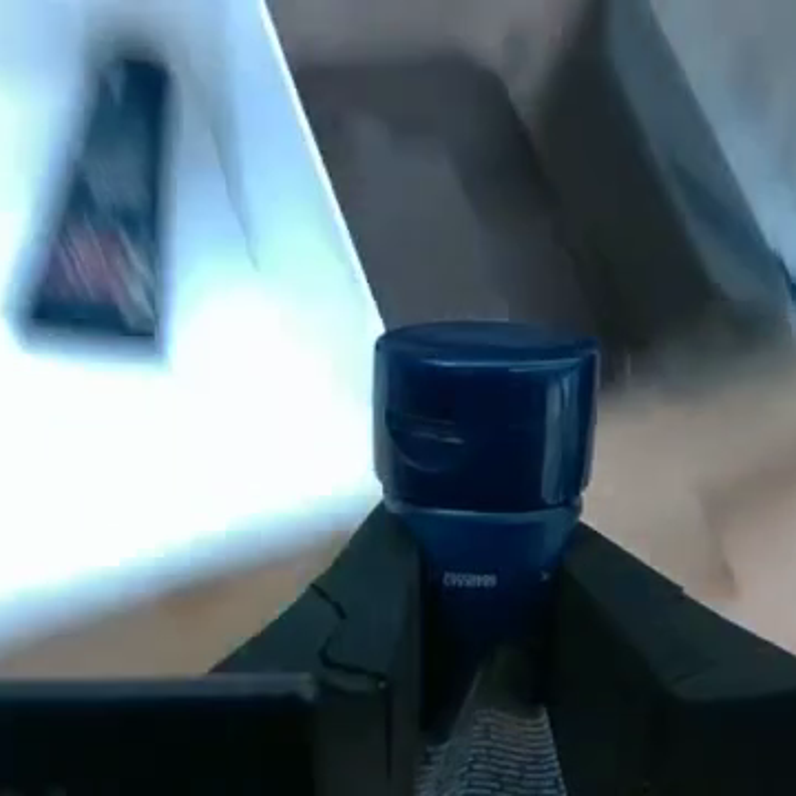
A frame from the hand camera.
### What is the full left/right, up/down, forward/back move of the jaws toward the flat black sachet? Report lengths in inches.
4.3 inches left, 1.5 inches up, 5.7 inches forward

### Euclidean distance, fingertips → the small dark blue tube? Report lengths in inches.
1.4 inches

